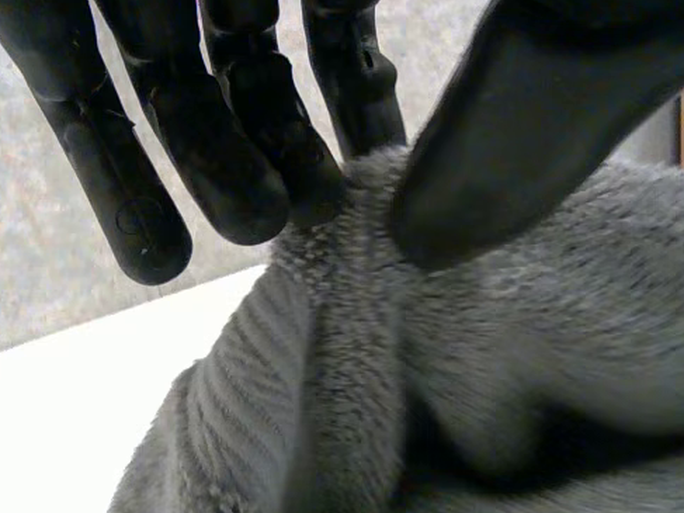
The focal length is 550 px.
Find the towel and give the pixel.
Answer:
(542, 352)

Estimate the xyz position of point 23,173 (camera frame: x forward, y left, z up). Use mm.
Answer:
(598, 355, 92)

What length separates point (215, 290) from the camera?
0.693m

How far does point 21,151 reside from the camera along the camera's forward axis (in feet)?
1.951

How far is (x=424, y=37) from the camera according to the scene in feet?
2.871

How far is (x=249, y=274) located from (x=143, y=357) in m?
0.227

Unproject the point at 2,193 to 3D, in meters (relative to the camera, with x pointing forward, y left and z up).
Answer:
(0.589, 0.374, 0.070)

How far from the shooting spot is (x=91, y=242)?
64.6 centimetres

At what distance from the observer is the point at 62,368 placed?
530mm

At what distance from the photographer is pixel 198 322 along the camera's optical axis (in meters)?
0.605

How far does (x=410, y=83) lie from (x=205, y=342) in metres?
0.535

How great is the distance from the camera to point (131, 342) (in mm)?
574

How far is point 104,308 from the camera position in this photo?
0.661 m
